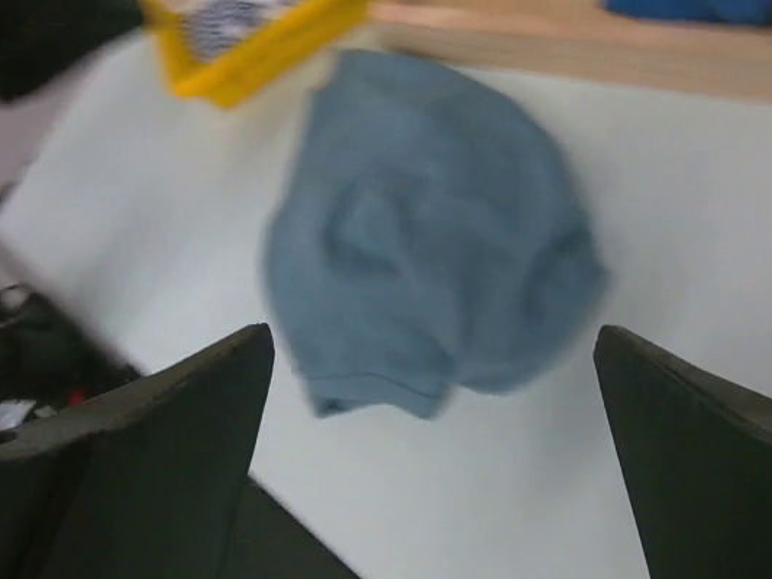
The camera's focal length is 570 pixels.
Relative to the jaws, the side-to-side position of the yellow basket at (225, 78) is 7.3 inches left.
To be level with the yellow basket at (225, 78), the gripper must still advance 14.4 inches.
